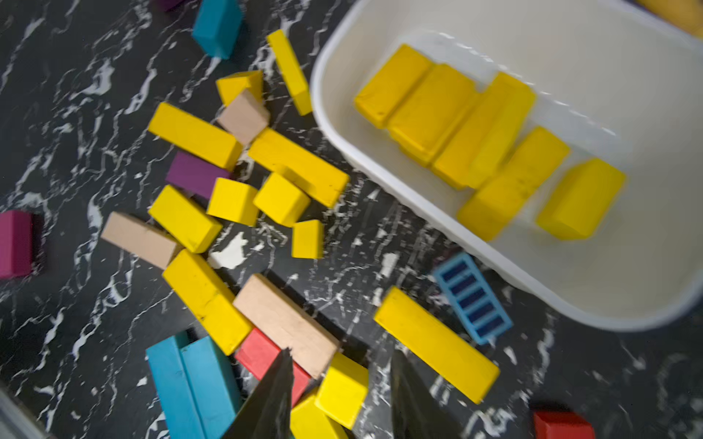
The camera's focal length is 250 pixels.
If this shot were printed on clear film and looked at from the front, would the purple block near x=194, y=174 appear on the right or left of the red block near x=555, y=424?
Answer:
left
Say someone nudges the purple block near x=194, y=174 straight away from the middle of the picture. Would it slide right or left?
Answer:
left
Would shoving the little light-blue striped block near x=465, y=287 leftward bring it closer to the middle of the picture?
Answer:
yes
Suppose the little light-blue striped block near x=465, y=287 gets bumped rightward in the photo. Does that move it toward the centre?
Answer:
no
Suppose the photo fades out column by column, beginning on the left. Is the red block near x=555, y=424 gone before the middle of the picture?
Answer:
no
